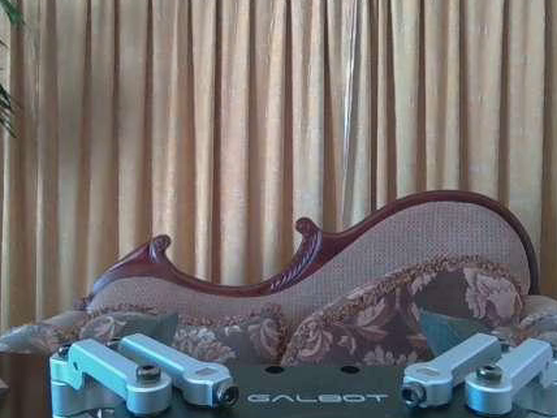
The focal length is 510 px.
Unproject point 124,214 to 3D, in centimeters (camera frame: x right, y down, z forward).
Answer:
(-78.6, 2.6, 259.1)

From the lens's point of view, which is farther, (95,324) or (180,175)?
(180,175)

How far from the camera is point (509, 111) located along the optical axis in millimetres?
2337

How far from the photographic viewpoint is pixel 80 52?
2.585 m

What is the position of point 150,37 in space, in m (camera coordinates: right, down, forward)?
(-0.644, -0.865, 2.539)

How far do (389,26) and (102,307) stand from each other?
1.775m

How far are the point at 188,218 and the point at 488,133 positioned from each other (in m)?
1.488

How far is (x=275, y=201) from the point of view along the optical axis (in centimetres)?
246.1

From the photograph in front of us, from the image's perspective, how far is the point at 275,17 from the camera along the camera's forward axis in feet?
8.031

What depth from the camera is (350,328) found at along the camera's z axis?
1.588 m

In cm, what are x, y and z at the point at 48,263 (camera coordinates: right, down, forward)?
(-118.8, 28.2, 262.0)

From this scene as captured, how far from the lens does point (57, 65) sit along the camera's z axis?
2.602 meters

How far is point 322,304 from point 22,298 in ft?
5.599

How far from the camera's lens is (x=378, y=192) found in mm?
2405

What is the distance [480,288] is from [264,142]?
50.21 inches

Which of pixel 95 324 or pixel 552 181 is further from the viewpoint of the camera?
pixel 552 181

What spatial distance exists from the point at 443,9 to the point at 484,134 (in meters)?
0.618

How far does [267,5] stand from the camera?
2454mm

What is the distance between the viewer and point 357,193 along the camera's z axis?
2.392 metres

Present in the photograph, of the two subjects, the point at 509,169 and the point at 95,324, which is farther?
the point at 509,169

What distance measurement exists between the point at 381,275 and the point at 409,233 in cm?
18.0
